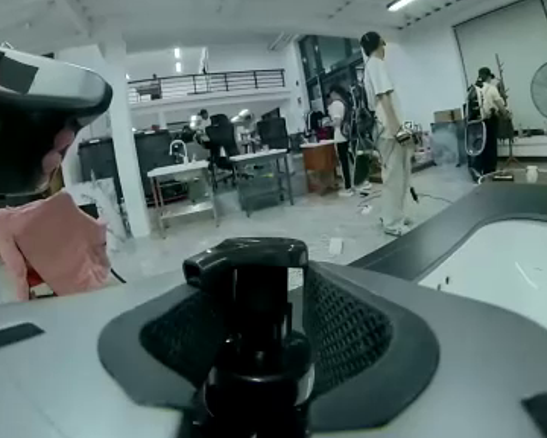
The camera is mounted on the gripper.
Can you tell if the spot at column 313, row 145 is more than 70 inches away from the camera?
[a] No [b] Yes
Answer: b
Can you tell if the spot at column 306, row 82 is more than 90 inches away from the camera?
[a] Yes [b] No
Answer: a
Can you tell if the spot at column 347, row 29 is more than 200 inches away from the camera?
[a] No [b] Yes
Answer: a
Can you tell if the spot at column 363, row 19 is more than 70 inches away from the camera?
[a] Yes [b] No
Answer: a
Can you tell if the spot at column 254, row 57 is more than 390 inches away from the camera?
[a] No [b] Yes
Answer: a
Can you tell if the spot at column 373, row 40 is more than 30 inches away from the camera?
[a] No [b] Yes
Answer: b
